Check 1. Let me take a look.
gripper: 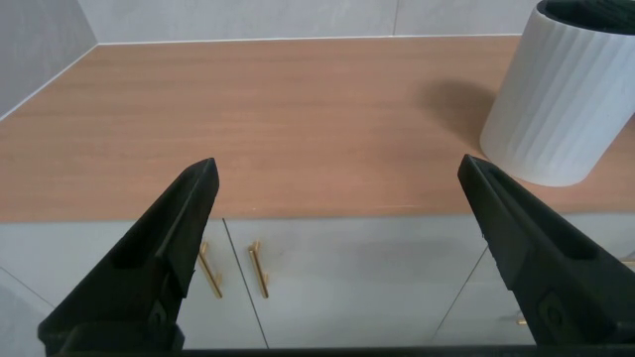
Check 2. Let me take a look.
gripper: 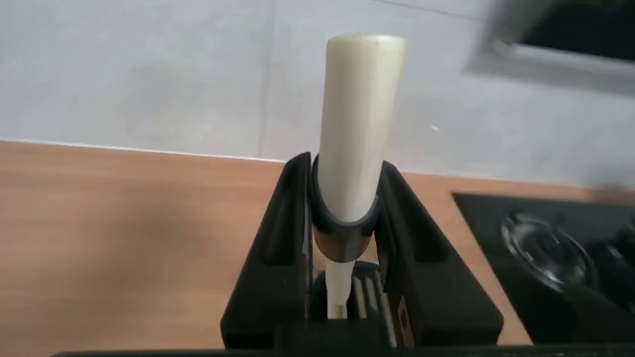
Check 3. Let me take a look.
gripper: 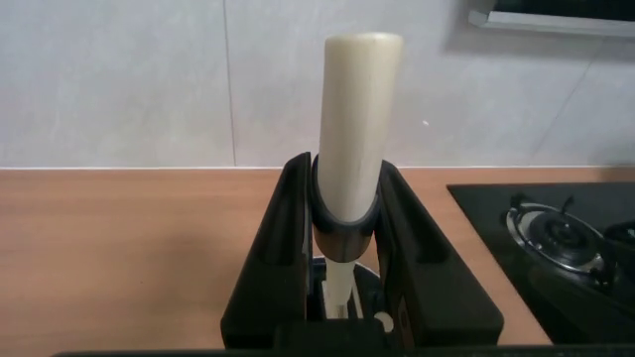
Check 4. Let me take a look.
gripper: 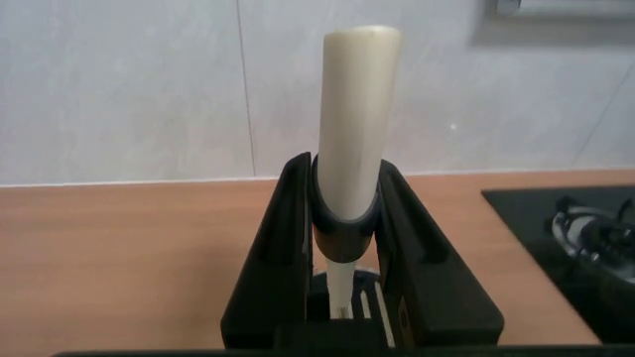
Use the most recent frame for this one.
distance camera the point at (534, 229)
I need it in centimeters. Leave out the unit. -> 63.2
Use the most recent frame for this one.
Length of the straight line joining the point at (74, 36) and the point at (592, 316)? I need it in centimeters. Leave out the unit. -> 94.4
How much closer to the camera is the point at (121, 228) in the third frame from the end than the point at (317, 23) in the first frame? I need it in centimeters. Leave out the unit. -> 34.9
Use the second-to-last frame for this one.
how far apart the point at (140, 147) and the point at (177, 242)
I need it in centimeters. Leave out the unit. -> 20.5
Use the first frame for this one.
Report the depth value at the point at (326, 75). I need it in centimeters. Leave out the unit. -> 67.2
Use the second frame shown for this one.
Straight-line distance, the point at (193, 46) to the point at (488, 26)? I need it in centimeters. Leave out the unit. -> 43.6
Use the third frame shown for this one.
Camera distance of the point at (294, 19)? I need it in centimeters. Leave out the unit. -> 44.5
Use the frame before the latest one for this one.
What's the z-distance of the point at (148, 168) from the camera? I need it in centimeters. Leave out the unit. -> 59.4
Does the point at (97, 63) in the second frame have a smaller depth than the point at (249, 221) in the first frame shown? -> No
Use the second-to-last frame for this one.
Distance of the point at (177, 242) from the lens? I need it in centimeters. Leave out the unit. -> 46.4
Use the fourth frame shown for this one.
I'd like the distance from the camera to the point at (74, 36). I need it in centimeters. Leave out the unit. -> 53.2
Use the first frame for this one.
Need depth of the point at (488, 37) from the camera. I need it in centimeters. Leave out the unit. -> 82.3
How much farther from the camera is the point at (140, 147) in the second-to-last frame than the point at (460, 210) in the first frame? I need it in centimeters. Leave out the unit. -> 15.9
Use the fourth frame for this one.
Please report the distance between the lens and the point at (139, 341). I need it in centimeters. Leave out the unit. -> 40.6
